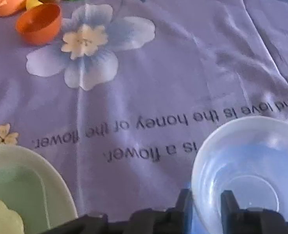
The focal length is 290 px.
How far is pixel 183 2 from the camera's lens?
0.406 m

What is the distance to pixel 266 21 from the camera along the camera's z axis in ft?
1.218

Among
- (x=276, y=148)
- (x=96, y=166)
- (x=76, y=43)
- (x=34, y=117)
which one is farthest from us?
(x=76, y=43)

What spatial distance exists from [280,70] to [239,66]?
0.050 metres

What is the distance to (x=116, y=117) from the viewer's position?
0.289m

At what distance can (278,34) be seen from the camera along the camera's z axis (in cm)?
35.3

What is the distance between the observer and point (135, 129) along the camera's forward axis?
28.0 centimetres

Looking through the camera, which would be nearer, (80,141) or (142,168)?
(142,168)

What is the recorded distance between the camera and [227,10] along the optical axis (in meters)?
0.387

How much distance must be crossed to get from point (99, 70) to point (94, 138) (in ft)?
0.306

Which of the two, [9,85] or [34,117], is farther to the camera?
[9,85]

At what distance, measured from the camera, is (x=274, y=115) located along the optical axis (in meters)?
0.276

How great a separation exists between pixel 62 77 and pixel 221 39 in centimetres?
20.1

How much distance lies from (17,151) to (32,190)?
43mm

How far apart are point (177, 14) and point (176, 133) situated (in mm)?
197

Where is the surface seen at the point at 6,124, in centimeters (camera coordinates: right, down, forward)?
(-15.6, 0.7, 30.1)

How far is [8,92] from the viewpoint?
0.327 meters

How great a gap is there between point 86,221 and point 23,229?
6.29 inches

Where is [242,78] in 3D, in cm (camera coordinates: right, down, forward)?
(10.9, -4.4, 31.1)

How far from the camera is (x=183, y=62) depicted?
0.331 meters

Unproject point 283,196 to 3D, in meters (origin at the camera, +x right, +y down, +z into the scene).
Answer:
(0.087, 0.051, 0.164)

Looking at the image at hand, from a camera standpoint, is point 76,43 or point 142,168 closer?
point 142,168

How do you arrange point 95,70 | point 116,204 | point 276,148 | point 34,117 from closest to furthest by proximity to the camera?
point 276,148, point 116,204, point 34,117, point 95,70
